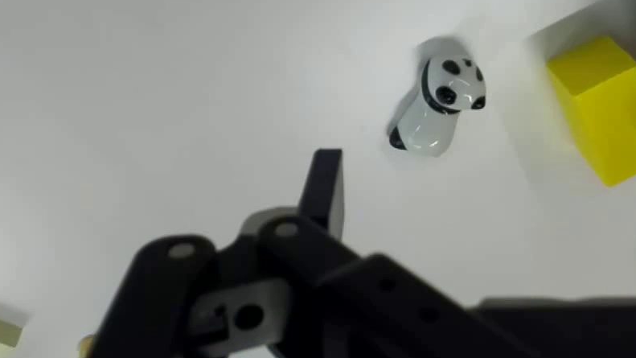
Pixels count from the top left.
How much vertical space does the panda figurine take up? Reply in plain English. As it sits, the panda figurine is 22 mm tall.
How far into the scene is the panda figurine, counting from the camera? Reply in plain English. The panda figurine has a depth from the camera of 240 mm.
